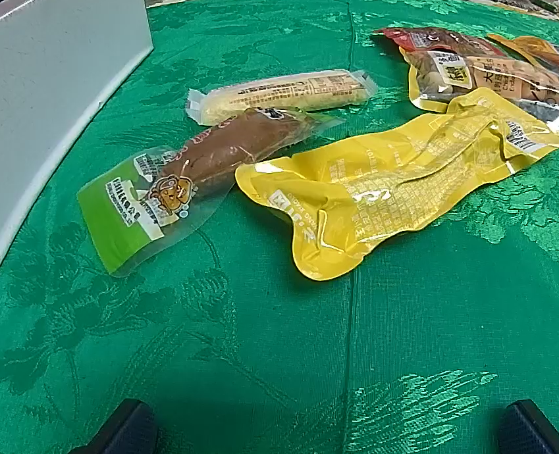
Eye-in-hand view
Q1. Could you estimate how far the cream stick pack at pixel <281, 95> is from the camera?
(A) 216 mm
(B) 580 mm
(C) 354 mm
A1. (A) 216 mm

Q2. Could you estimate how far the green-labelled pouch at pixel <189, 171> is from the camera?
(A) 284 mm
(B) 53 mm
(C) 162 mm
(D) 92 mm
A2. (C) 162 mm

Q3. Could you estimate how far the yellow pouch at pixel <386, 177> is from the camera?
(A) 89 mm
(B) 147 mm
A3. (B) 147 mm

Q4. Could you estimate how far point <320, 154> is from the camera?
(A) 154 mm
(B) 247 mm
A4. (A) 154 mm

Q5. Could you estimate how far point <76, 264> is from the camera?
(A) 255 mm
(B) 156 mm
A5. (B) 156 mm

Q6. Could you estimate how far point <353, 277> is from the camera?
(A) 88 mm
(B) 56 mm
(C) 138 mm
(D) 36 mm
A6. (C) 138 mm

